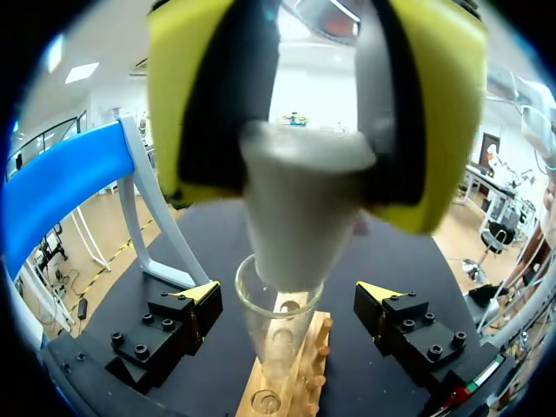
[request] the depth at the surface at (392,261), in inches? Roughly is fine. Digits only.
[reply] 13
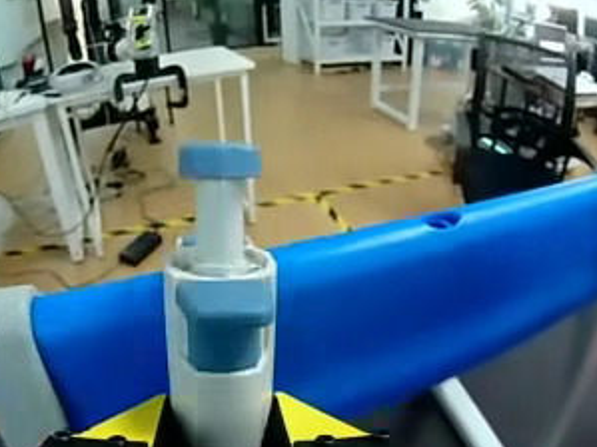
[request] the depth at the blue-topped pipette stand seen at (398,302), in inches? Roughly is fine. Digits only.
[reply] 5
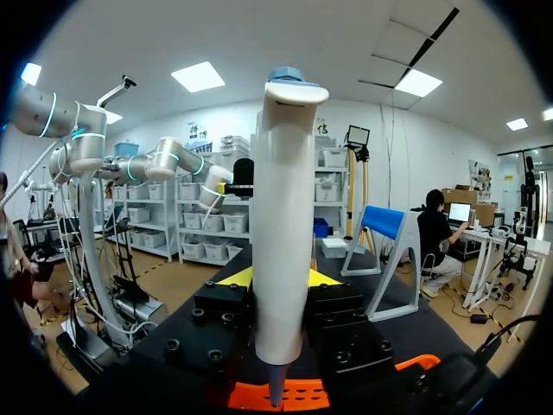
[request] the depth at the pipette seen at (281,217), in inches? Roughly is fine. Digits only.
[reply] 3
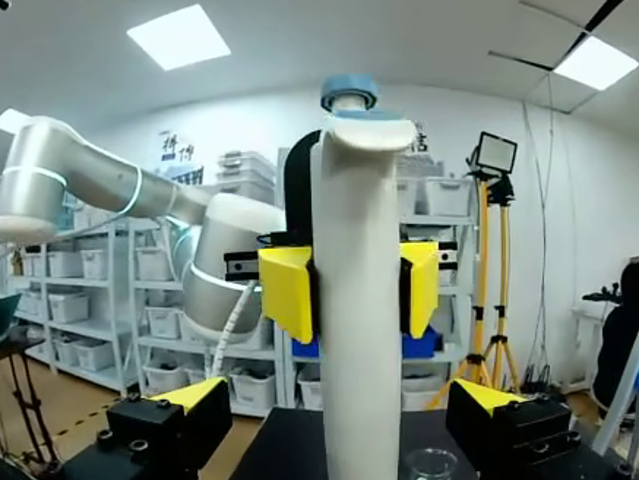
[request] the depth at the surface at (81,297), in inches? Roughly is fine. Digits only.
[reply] 92
